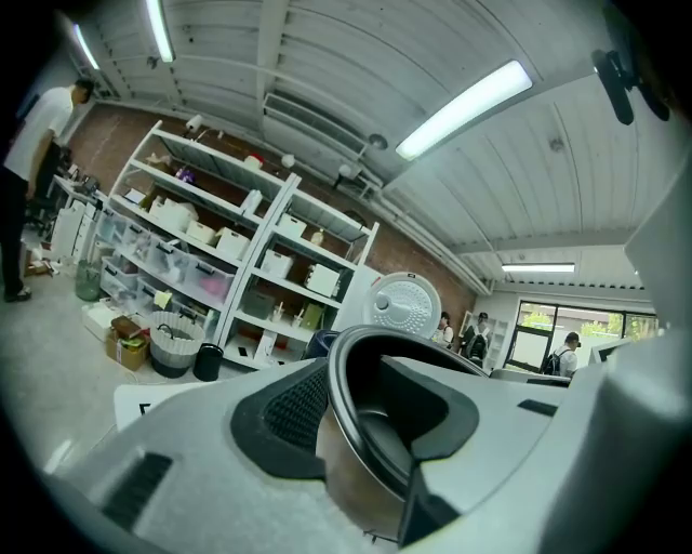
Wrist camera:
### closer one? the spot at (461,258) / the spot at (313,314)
The spot at (313,314)

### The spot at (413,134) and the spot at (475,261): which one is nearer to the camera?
The spot at (413,134)

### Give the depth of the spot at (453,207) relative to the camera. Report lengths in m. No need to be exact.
Roughly 2.0 m

